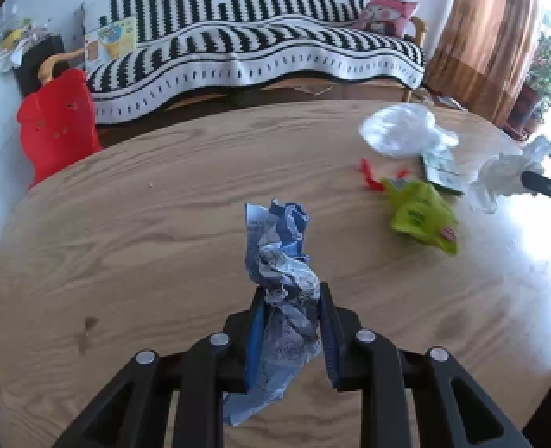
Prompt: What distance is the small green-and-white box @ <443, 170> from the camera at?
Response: Approximately 25 cm.

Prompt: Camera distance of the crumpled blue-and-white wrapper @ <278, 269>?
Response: Approximately 11 cm.

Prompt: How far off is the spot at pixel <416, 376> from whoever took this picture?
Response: Approximately 6 cm.

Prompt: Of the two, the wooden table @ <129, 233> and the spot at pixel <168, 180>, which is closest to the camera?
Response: The wooden table @ <129, 233>.

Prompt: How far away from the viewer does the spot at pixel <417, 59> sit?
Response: Approximately 79 cm.

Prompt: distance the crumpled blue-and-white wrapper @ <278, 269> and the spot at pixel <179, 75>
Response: Approximately 79 cm.

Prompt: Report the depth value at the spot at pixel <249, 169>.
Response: Approximately 26 cm.

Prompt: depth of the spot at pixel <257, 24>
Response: Approximately 90 cm.

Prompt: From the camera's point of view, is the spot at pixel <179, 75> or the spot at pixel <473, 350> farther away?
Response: The spot at pixel <179, 75>.

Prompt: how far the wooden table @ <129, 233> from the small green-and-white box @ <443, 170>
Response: Approximately 37 cm.

